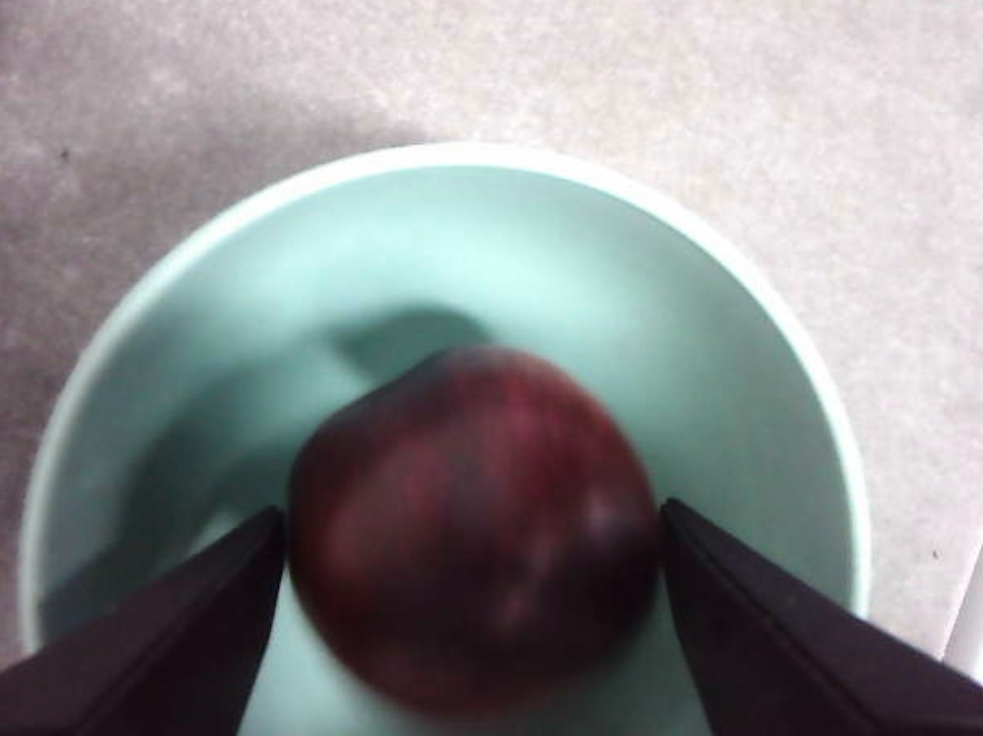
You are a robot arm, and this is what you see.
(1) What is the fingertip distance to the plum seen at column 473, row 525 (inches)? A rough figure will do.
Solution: 1 inch
